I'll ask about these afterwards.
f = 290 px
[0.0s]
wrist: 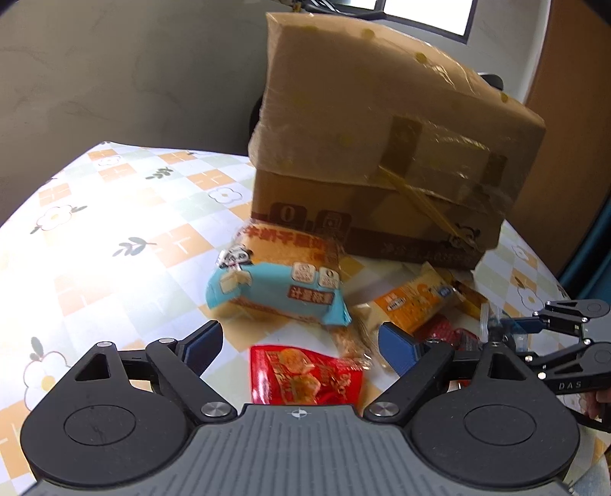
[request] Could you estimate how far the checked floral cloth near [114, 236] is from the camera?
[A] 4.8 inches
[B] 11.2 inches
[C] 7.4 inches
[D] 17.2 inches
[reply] [B] 11.2 inches
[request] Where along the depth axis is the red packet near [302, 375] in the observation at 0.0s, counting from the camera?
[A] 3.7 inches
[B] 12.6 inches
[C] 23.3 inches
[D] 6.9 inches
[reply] [D] 6.9 inches
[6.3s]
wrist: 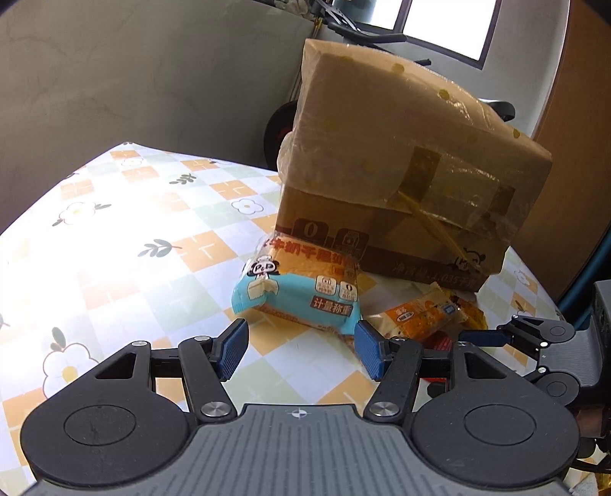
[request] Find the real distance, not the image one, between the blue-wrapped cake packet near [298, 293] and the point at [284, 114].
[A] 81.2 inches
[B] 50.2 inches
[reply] [B] 50.2 inches
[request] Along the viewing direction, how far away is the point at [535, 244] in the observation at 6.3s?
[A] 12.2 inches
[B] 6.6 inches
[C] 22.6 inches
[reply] [C] 22.6 inches
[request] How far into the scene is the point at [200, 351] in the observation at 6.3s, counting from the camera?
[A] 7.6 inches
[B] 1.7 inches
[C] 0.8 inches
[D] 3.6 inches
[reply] [D] 3.6 inches
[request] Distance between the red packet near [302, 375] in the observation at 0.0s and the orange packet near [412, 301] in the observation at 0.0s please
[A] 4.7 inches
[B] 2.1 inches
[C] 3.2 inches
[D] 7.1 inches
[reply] [A] 4.7 inches
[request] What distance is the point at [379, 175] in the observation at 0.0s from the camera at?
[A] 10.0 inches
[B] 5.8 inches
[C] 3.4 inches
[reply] [A] 10.0 inches
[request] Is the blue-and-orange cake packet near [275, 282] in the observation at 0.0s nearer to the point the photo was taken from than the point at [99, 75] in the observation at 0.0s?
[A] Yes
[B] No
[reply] [A] Yes
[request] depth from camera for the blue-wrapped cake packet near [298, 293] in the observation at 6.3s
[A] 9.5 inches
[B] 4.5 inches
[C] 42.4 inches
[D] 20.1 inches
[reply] [A] 9.5 inches
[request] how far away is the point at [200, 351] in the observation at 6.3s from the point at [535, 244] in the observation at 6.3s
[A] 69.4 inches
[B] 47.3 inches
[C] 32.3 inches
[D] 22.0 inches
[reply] [C] 32.3 inches
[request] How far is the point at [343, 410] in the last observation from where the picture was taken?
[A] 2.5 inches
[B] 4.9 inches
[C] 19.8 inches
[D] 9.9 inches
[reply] [A] 2.5 inches
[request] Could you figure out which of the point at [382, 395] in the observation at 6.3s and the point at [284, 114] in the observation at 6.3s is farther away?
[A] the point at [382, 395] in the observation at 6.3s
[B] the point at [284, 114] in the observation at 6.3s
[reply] [B] the point at [284, 114] in the observation at 6.3s
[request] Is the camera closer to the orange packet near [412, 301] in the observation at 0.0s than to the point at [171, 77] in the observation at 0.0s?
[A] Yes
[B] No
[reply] [A] Yes
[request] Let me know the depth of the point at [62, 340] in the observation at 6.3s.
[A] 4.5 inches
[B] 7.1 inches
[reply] [B] 7.1 inches
